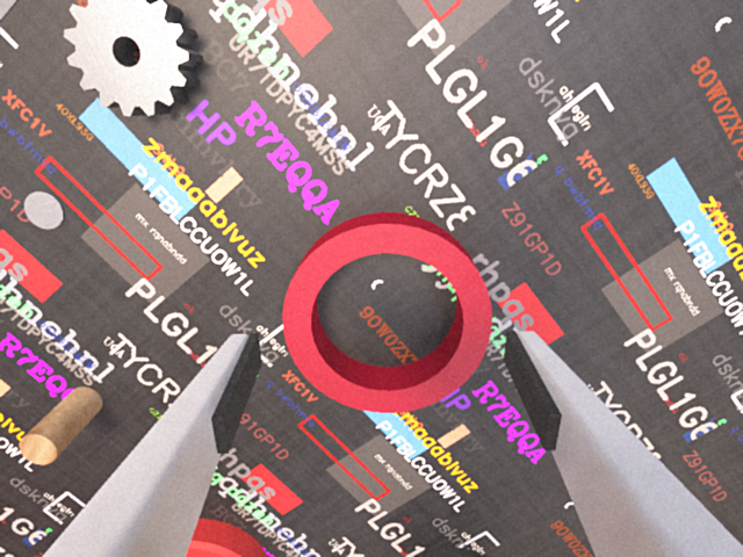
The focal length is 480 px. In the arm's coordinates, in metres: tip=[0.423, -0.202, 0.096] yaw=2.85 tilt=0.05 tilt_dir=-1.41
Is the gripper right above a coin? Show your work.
Coin: pixel (44, 210)
Spot straight below the gripper: (383, 242)
Error right in the image ≈ -0.173 m
Error up in the image ≈ 0.012 m
Image right, in the arm's axes = (cos(yaw), sin(yaw)) = (cos(2.85), sin(2.85)) = (-0.958, 0.287)
Image up, in the arm's axes = (-sin(yaw), cos(yaw)) = (-0.287, -0.958)
Move = error right * image right + error up * image up = -0.173 * (-0.958, 0.287) + 0.012 * (-0.287, -0.958) = (0.162, -0.061) m
Goal = tip + move = (0.423, -0.202) + (0.162, -0.061) = (0.585, -0.263) m
Distance to move = sqrt(0.162^2 + (-0.061)^2) = 0.173 m
Lined up (within 0.02 m)? 0.173 >= 0.02, so no
